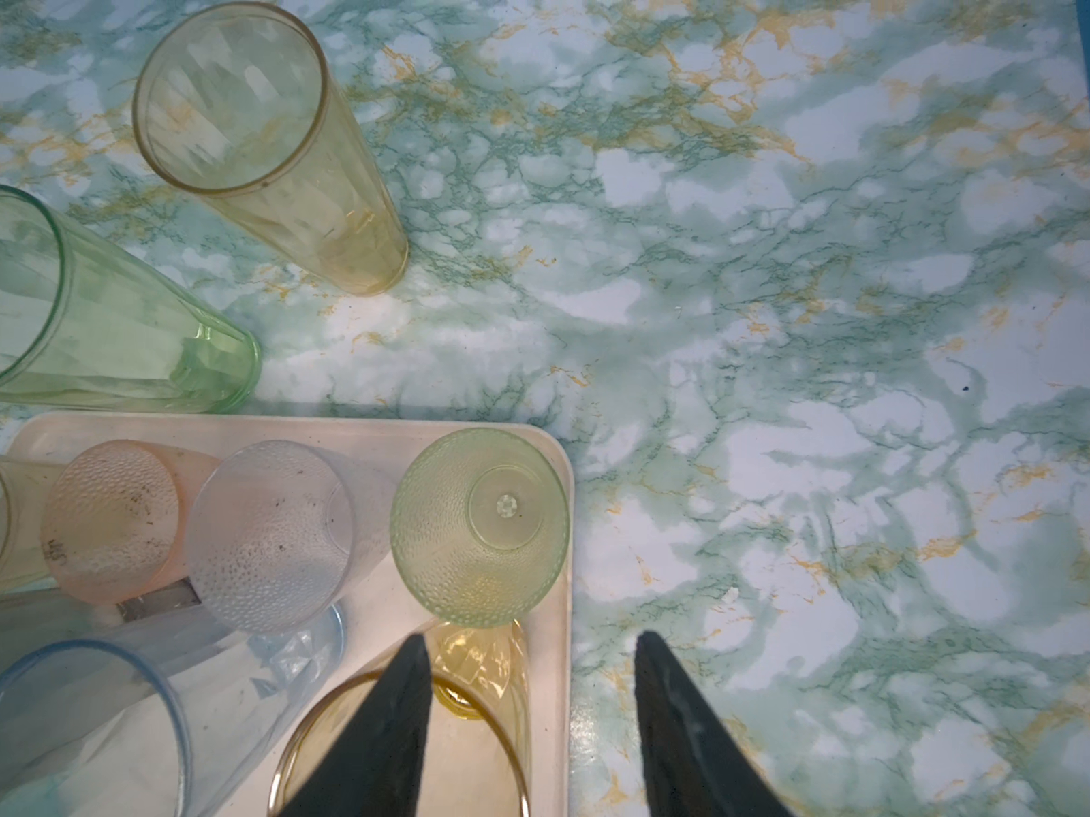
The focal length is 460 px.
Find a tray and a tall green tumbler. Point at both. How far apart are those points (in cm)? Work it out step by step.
Tray: pixel (382, 614), depth ≈ 28.5 cm
Tall green tumbler: pixel (19, 310), depth ≈ 21.6 cm
Gap across the image ≈ 22.3 cm
Depth gap = 28.5 − 21.6 = 6.9 cm
Distance = √(gap across the image² + depth gap²) = √(22.3² + 6.9²) = 23.3 cm
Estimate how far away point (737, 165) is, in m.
0.32
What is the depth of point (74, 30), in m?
0.37
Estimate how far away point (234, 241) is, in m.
0.33
